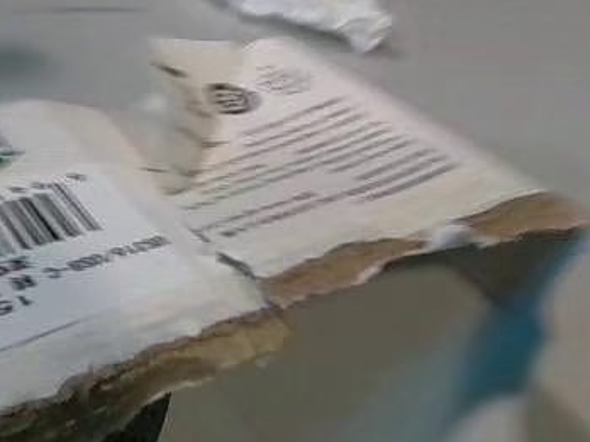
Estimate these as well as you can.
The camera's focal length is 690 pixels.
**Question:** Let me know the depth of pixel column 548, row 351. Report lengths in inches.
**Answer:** ~5.4 in

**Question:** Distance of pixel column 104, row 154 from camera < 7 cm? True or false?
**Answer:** False

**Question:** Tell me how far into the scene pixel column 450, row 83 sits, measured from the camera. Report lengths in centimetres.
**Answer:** ~20.6 cm

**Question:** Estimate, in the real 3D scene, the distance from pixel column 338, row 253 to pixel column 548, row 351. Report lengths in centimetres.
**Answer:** ~5.9 cm

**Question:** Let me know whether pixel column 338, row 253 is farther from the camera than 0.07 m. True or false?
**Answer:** True

